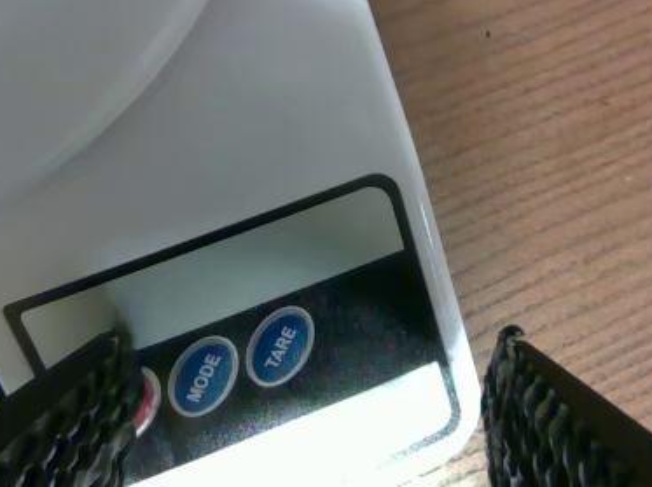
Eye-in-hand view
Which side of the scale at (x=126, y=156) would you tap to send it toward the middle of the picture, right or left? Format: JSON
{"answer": "left"}
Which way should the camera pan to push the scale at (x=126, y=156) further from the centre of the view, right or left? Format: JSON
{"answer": "right"}
